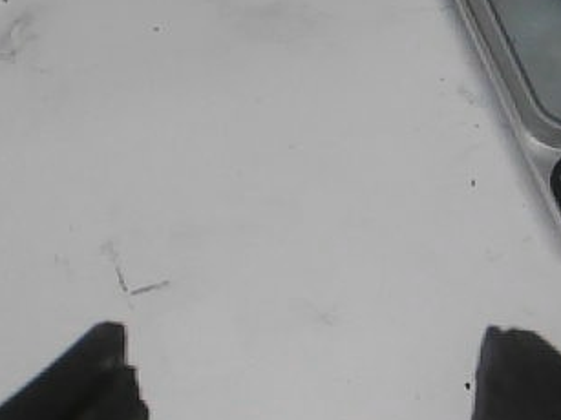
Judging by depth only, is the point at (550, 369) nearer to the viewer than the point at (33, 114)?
Yep.
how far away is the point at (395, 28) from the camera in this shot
45.5 centimetres.
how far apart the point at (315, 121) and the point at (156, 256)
10.1 centimetres.
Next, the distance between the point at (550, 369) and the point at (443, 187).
31.8 centimetres.
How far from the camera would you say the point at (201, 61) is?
44.6 centimetres.
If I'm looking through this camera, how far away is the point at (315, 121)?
43.1 centimetres.
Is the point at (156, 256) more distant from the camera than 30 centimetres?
Yep.
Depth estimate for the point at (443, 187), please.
41.6 centimetres.
